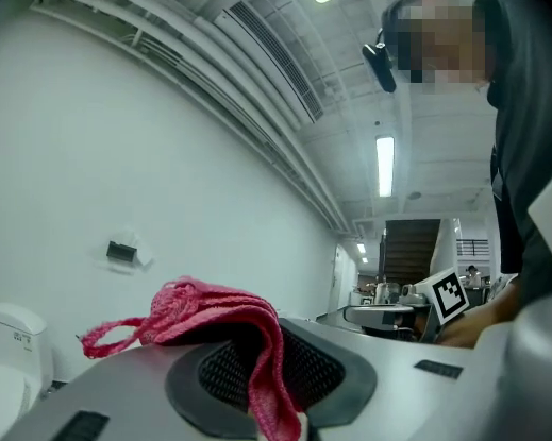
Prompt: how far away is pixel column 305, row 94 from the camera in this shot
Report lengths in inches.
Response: 46.6 in

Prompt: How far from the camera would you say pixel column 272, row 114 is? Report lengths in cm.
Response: 131.2 cm

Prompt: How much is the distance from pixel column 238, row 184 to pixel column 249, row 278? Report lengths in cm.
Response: 96.2 cm

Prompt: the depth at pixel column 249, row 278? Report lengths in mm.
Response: 1554 mm

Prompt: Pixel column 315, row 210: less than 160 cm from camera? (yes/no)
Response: no

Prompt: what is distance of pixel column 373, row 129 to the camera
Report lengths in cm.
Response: 152.7 cm

